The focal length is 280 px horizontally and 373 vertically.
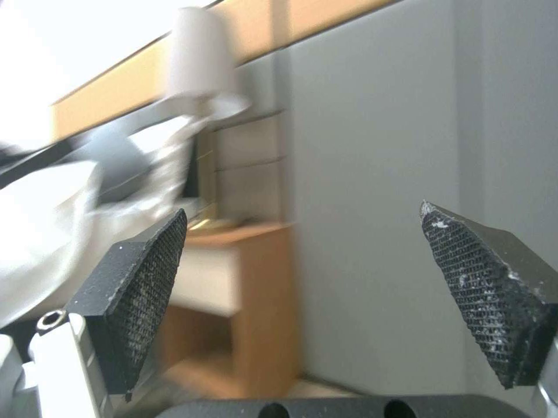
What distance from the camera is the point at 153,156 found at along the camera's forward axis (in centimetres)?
91.8

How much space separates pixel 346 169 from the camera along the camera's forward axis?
74.7cm

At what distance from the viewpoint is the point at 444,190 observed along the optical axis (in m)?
0.62

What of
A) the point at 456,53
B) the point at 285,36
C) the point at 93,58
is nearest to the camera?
the point at 456,53

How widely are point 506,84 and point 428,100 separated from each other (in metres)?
0.13

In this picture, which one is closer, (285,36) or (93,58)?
(285,36)

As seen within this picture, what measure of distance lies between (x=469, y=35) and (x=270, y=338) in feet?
2.48

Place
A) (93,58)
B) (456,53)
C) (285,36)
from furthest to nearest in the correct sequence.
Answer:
(93,58), (285,36), (456,53)

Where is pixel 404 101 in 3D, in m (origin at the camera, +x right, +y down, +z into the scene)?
(0.278, -0.181, 0.626)

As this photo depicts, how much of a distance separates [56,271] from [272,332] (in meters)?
0.57

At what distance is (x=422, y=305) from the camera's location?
2.336ft

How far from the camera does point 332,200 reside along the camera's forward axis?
79.3cm

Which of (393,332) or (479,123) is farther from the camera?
(393,332)

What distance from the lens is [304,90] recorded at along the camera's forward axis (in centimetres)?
76.3

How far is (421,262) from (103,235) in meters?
0.84

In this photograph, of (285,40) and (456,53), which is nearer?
(456,53)

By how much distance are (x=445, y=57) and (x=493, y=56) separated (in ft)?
0.26

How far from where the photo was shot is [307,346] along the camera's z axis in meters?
0.99

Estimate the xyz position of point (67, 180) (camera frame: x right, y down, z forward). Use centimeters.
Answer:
(-52.4, -5.3, 68.6)

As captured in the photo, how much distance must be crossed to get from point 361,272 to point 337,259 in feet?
0.24

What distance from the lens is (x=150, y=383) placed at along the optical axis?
97.8 cm

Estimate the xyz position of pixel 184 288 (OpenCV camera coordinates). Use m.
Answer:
(-0.269, 0.167, 0.792)

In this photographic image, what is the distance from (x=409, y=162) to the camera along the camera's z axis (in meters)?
0.65
